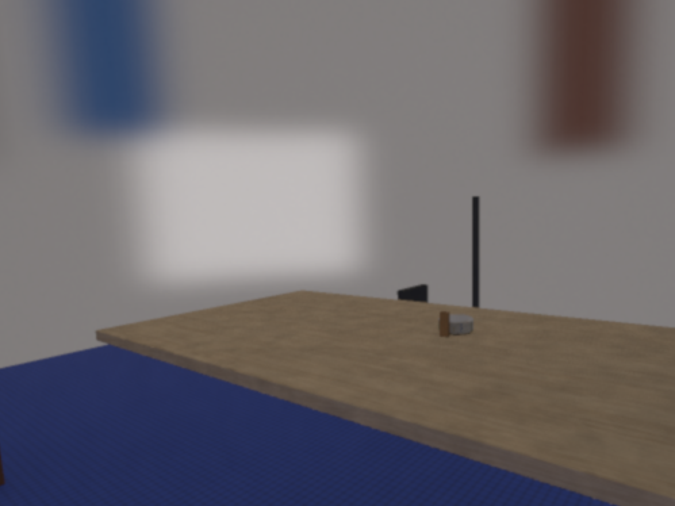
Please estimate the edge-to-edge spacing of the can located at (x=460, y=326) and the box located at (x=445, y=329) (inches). 0.4 in
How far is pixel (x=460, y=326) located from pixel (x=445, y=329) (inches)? 1.5 in
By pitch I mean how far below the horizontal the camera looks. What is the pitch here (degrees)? 4°
